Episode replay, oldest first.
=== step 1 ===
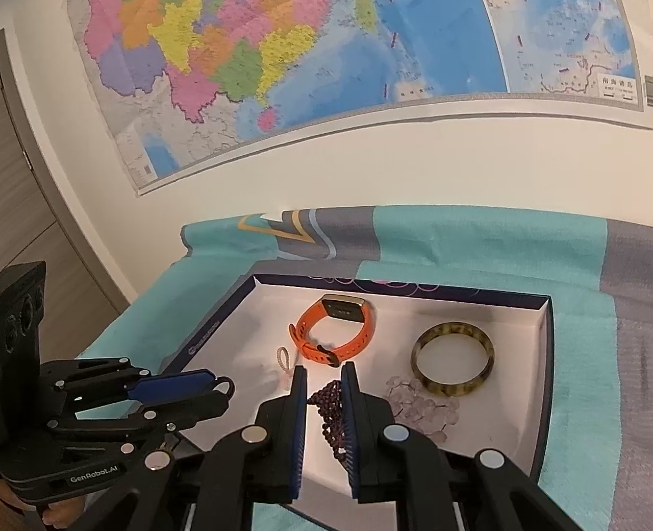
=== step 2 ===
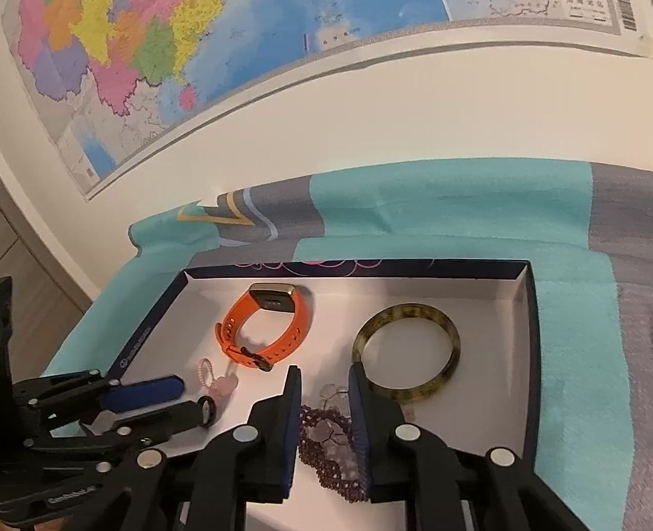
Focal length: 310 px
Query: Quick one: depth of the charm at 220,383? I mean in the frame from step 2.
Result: 19.3 cm
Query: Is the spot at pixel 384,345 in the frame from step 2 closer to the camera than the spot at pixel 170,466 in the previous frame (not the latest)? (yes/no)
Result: no
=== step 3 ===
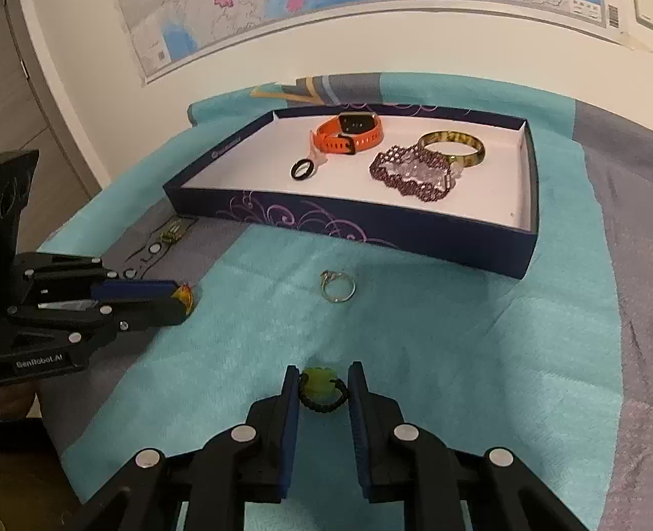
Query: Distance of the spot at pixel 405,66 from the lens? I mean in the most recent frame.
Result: 35.2 cm
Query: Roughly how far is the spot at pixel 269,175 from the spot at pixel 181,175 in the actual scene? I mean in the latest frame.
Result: 8.9 cm
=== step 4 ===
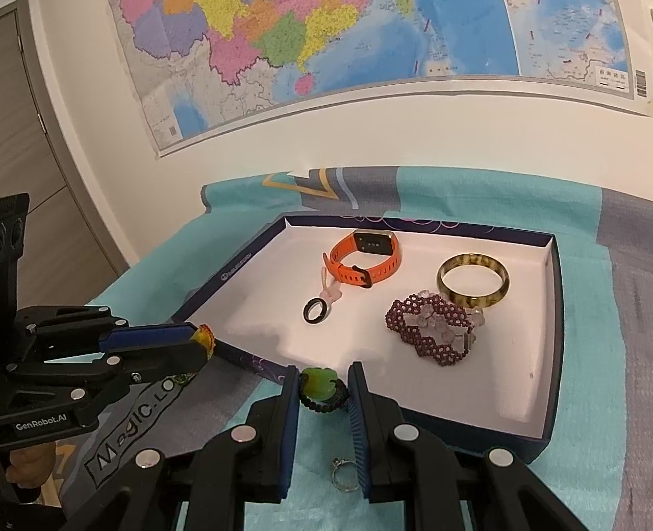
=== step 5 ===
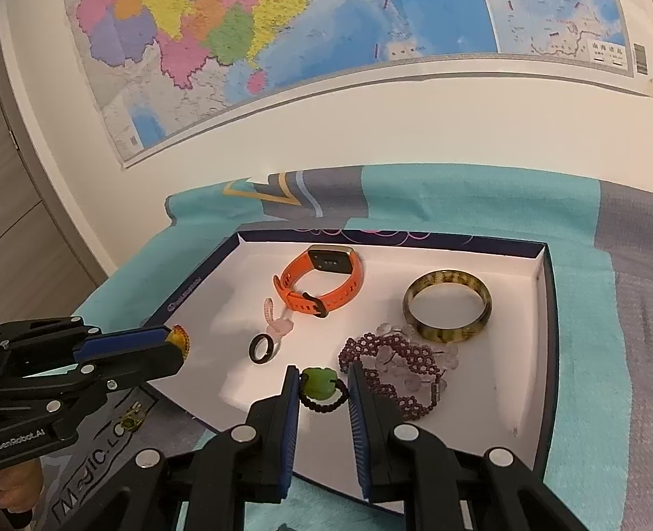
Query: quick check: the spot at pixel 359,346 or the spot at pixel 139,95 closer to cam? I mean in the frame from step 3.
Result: the spot at pixel 359,346
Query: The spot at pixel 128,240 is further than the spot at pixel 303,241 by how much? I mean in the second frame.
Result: 33.2 cm
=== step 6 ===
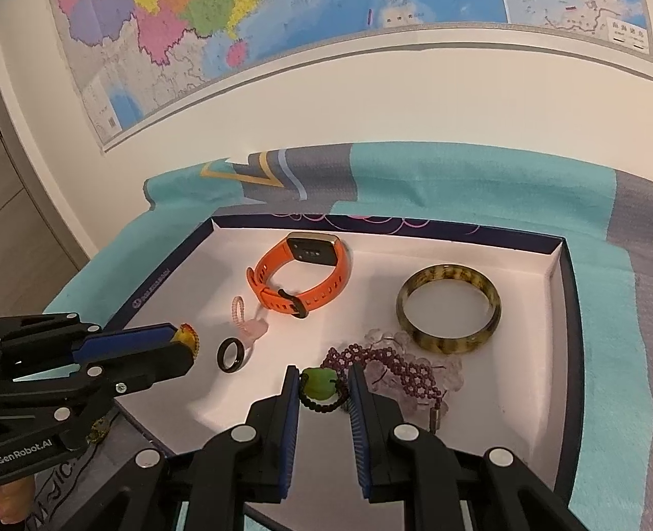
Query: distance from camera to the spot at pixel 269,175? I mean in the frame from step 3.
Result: 28.4 cm
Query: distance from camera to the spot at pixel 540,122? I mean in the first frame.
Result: 20.7 cm
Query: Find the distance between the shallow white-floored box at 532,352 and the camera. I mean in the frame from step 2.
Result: 11.8 cm
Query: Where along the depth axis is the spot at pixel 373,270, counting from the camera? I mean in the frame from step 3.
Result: 17.3 cm
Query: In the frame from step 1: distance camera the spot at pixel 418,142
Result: 29.0 cm
